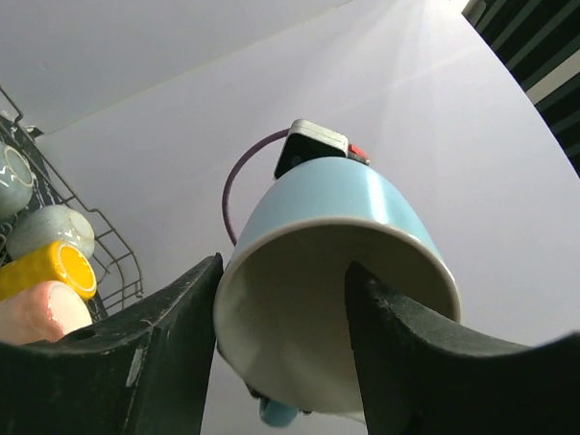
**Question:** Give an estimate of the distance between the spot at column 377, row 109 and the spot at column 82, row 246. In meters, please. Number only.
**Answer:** 0.624

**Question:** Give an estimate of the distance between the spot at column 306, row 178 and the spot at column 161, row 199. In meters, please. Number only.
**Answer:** 0.692

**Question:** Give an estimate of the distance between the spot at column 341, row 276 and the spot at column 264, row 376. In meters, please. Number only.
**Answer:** 0.056

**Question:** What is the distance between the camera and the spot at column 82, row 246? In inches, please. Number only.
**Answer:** 20.0

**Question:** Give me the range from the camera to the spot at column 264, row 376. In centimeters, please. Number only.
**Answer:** 14.1

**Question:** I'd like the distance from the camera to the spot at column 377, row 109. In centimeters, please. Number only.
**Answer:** 81.2

